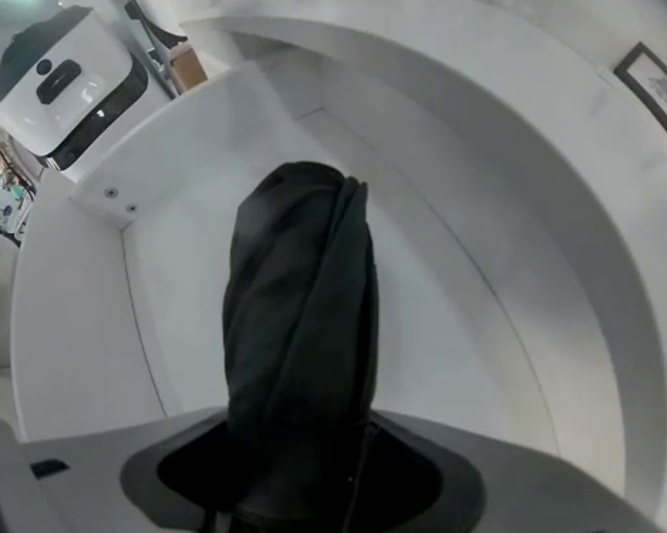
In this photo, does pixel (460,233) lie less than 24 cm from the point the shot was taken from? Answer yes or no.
yes

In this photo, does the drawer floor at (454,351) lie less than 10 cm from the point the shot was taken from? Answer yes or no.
no

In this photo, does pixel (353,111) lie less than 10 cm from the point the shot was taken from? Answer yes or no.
no

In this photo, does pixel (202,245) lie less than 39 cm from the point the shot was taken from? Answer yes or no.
yes

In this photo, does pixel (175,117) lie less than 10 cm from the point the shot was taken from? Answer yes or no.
no

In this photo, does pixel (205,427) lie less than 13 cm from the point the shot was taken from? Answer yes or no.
yes

